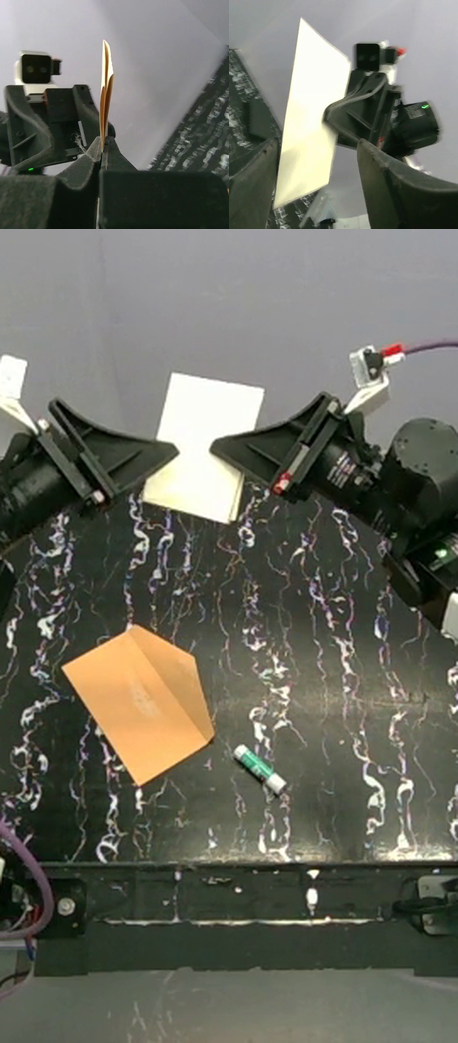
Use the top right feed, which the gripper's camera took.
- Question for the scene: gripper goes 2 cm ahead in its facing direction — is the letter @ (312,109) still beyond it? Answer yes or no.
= yes
